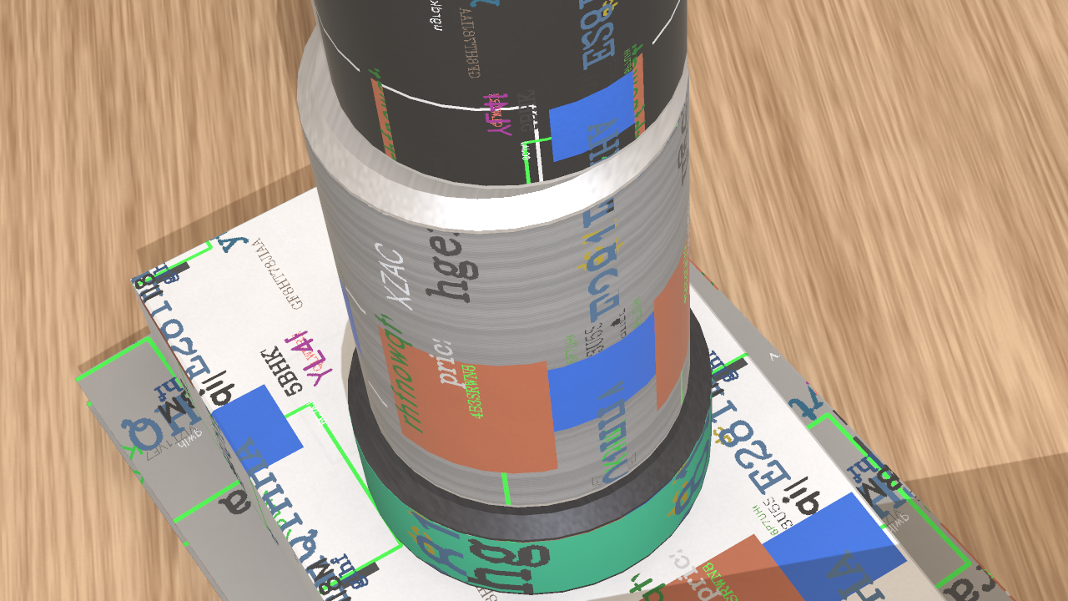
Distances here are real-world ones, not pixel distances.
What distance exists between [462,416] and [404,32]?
0.113 metres

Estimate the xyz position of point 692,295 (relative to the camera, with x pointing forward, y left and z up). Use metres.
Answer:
(0.527, -0.041, 0.001)

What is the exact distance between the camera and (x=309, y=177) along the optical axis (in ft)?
2.011

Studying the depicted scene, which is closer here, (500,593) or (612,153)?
(612,153)

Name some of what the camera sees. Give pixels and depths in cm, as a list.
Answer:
- can (511, 306): 38.7 cm

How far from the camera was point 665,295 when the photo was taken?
41.4cm

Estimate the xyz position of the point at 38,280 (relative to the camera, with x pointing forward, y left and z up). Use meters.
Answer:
(0.598, 0.144, 0.006)

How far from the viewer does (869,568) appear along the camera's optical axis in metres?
0.480

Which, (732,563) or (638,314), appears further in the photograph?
(732,563)

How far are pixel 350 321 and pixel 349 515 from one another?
0.078 meters

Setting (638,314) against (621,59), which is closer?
(621,59)

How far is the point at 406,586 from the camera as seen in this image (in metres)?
0.486

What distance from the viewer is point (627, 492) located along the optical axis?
0.457 m

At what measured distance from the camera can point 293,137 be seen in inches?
24.49

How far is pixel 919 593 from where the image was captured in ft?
1.562

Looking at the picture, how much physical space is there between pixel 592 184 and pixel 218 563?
0.661ft

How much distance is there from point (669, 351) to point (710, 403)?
0.044 meters

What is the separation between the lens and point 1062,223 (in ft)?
1.922
